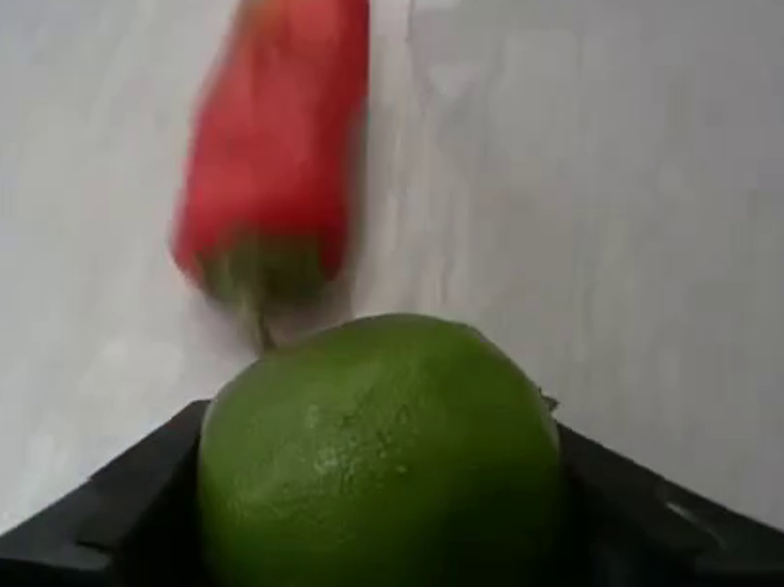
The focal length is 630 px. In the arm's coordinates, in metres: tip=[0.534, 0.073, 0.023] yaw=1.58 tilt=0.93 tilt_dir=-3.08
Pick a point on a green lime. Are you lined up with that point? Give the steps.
Green lime: pixel (376, 484)
Going straight down, the gripper lands at: (358, 434)
Gap right in the picture ≈ 0.001 m
Gap up in the picture ≈ -0.020 m
Picture right, in the arm's axes = (cos(yaw), sin(yaw)) = (cos(1.58), sin(1.58)) = (-0.009, 1.000)
Picture up, in the arm's axes = (-sin(yaw), cos(yaw)) = (-1.000, -0.009)
Move = gap right × picture right + gap up × picture up = 0.001 × (-0.009, 1.000) + (-0.020) × (-1.000, -0.009) = (0.020, 0.001) m
Target = tip + move = (0.534, 0.073) + (0.020, 0.001) = (0.554, 0.074) m
Distance to move = √(0.020² + 0.001²) = 0.02002 m
Lined up (within 0.02 m)? 0.02002 ≥ 0.02, so no
